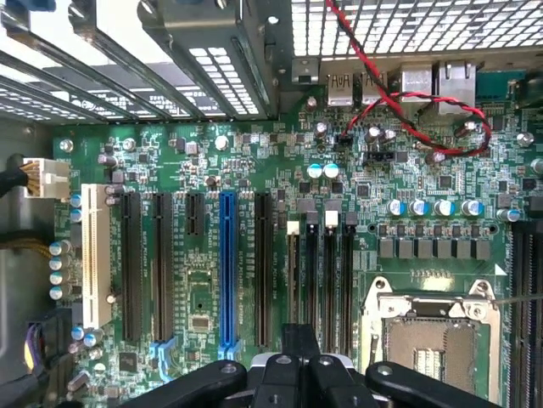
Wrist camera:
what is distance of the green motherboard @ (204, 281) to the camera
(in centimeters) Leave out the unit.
20.5

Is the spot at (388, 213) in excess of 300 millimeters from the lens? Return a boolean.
false

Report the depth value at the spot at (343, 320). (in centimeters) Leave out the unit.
19.4

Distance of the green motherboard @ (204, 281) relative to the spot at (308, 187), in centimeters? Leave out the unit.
8.5

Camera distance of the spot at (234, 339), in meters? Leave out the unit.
0.197

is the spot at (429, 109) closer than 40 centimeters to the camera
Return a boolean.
true

